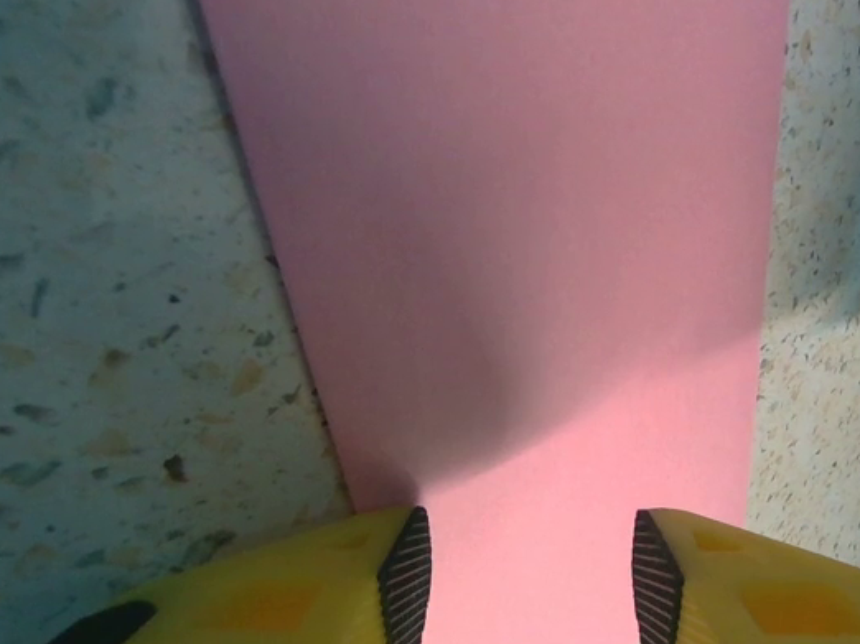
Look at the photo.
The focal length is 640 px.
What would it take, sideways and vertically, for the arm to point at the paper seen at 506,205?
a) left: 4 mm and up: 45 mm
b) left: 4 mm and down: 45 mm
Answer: a
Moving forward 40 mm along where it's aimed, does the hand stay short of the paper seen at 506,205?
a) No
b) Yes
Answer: a
